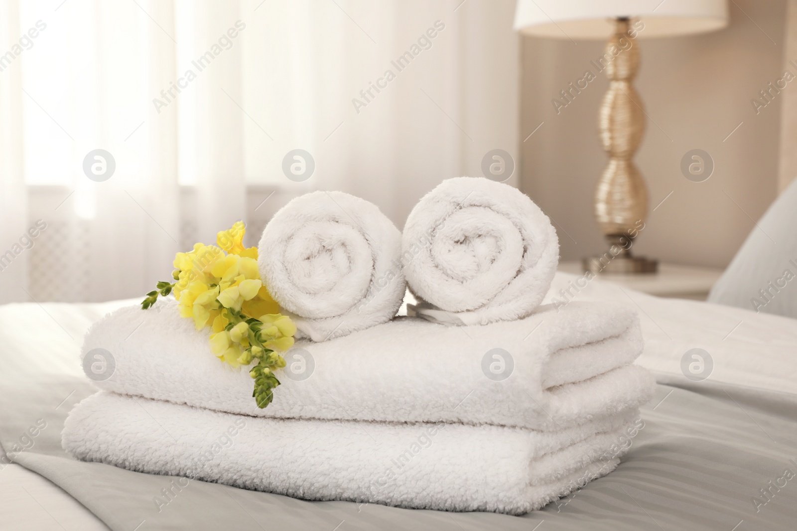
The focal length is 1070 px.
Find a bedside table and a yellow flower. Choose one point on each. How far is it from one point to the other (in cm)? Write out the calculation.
Bedside table: at (661, 279), depth: about 185.3 cm
Yellow flower: at (228, 296), depth: about 73.6 cm
Offset across the image: about 57.3 cm
Depth offset = 185.3 - 73.6 = 111.7 cm
Straight-line distance = sqrt(offset across the image^2 + depth offset^2) = sqrt(57.3^2 + 111.7^2) = 125.5 cm
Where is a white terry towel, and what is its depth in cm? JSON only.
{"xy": [349, 455], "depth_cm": 72.0}
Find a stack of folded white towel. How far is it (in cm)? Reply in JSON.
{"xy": [386, 372], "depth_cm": 71.2}
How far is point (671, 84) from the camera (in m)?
2.130
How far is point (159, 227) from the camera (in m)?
1.944
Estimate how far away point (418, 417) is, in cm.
72.0
